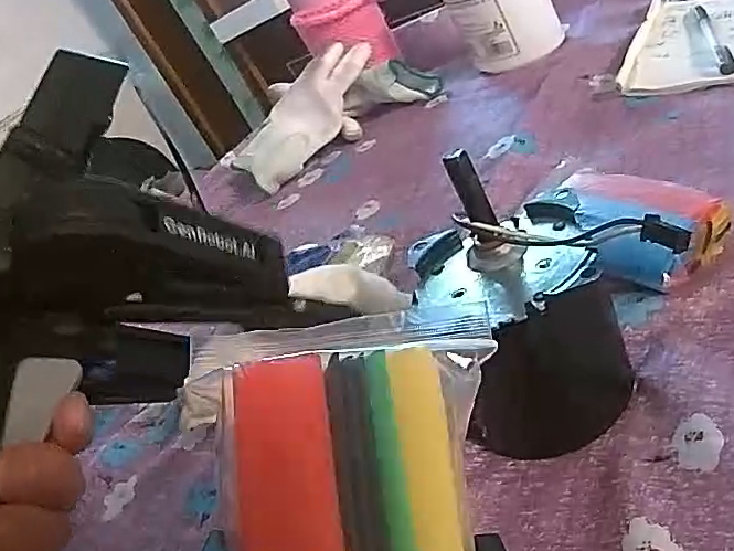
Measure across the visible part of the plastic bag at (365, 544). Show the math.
Real size: about 3.9 cm
Opposite edges: (231, 544), (471, 544)
Apparent size = 471 - 231 = 240 px
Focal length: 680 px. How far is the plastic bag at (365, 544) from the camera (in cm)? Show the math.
Distance = focal length * real size / apparent size = 680 * 3.9 / 240 = 11.1 cm
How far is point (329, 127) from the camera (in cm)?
53.7
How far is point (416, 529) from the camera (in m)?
0.106
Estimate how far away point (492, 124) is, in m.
0.432
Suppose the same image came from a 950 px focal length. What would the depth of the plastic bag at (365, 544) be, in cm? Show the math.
Distance = focal length * real size / apparent size = 950 * 3.9 / 240 = 15.4 cm
